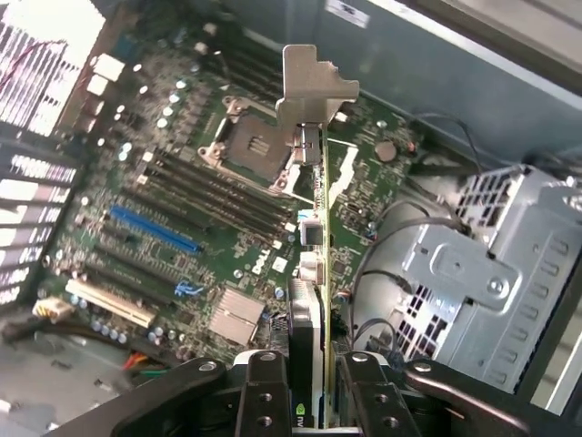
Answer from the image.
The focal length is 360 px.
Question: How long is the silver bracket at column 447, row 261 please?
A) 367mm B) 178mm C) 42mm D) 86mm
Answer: D

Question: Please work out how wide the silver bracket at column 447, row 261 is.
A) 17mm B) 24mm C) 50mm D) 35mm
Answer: C

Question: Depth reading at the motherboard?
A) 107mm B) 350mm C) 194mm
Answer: B

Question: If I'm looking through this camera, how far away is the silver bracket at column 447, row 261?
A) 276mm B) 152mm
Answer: A

